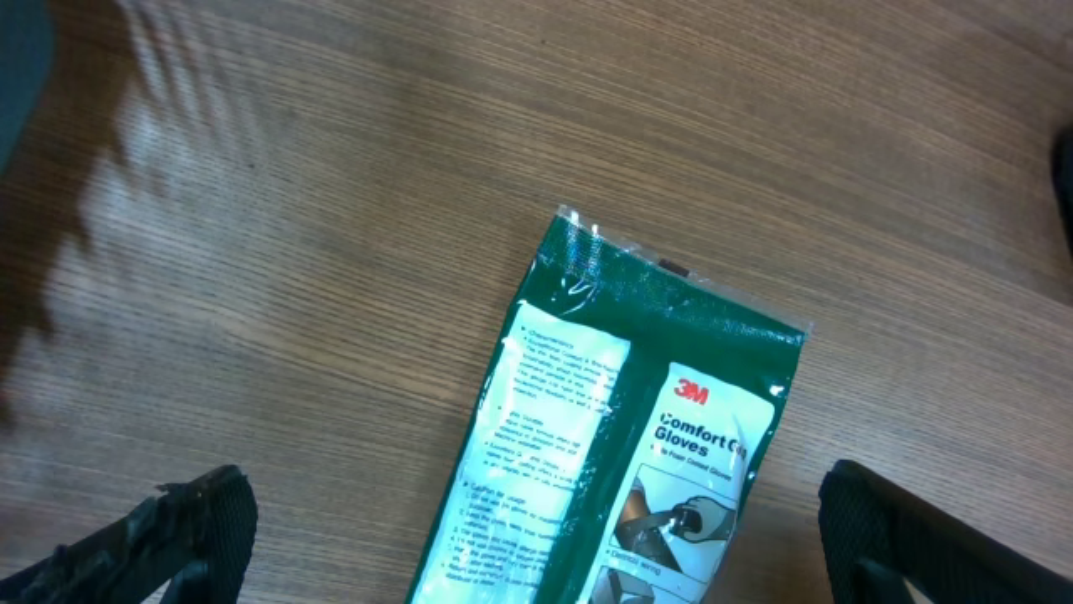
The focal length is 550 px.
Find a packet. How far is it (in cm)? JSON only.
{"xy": [642, 368], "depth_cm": 23.8}
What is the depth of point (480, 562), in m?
0.220
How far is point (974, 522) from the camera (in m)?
0.286
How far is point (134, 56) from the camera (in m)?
0.218
